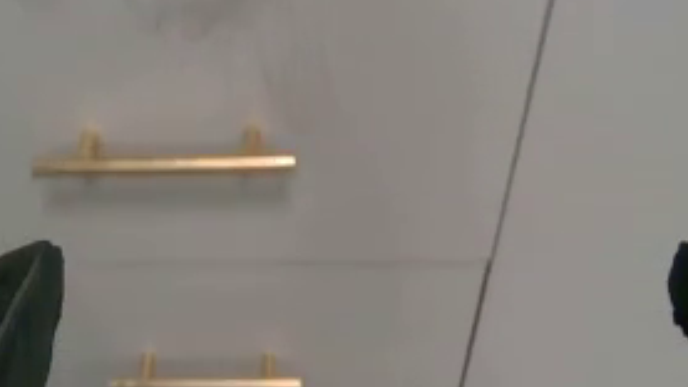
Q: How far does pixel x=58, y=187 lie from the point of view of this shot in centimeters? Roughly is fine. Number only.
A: 54
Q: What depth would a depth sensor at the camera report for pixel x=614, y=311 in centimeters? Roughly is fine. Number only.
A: 67
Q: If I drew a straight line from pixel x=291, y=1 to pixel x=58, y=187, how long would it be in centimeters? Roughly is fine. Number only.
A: 21
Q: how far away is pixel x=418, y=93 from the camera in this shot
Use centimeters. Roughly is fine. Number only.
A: 50
